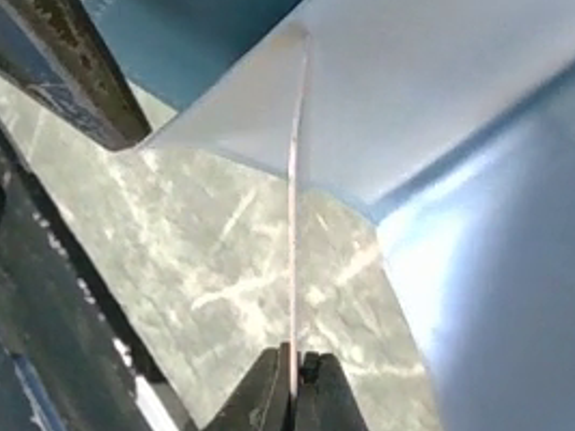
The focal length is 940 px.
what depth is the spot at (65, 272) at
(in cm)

33.8cm

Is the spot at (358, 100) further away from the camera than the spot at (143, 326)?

no

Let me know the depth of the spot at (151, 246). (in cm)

29.3cm

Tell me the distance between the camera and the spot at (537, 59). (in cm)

16.1cm

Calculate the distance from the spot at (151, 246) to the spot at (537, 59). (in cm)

16.2cm

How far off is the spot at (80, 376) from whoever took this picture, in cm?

33.9cm

